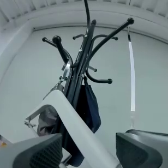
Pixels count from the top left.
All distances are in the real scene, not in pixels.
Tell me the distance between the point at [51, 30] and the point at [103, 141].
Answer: 1808 mm
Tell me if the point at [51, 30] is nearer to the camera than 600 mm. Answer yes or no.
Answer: No
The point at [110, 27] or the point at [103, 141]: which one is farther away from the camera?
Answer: The point at [110, 27]
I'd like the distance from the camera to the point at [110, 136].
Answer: 557 mm
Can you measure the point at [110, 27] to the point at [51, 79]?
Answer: 1204 mm
